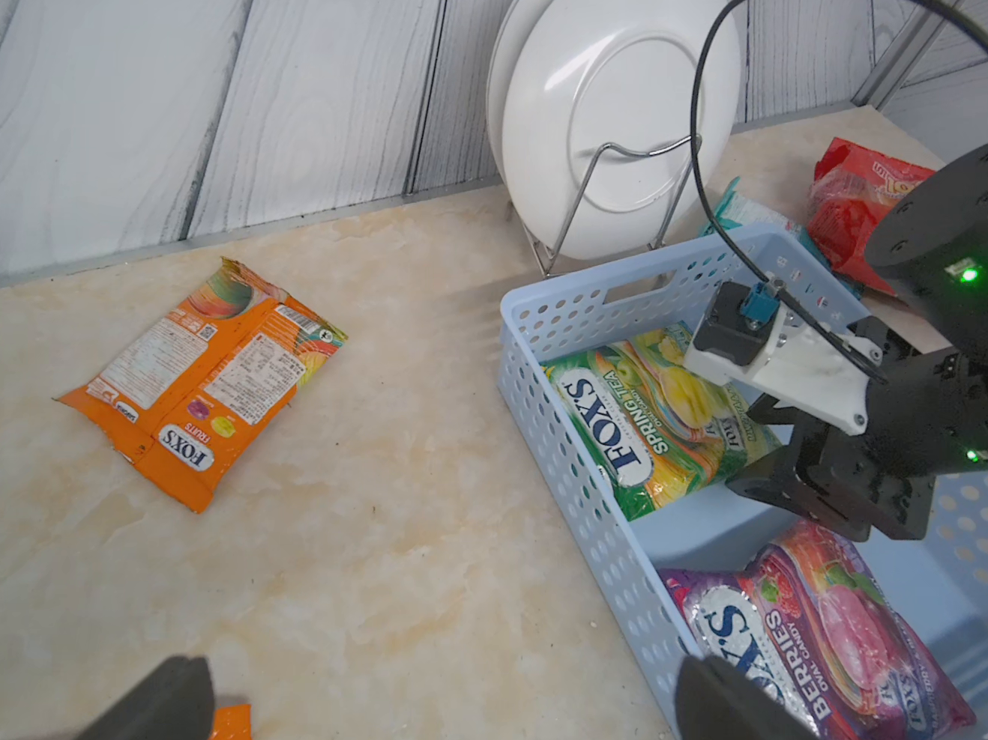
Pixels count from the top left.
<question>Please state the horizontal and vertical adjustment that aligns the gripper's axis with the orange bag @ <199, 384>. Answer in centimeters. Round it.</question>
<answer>16 to the left and 7 down</answer>
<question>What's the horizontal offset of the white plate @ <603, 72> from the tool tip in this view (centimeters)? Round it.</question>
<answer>12 to the right</answer>
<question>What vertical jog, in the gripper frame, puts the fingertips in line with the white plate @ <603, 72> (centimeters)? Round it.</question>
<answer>11 up</answer>
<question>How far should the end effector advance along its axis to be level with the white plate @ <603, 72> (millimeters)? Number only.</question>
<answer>330</answer>
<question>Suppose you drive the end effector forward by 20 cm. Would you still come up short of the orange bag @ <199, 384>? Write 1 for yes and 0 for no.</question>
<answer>1</answer>
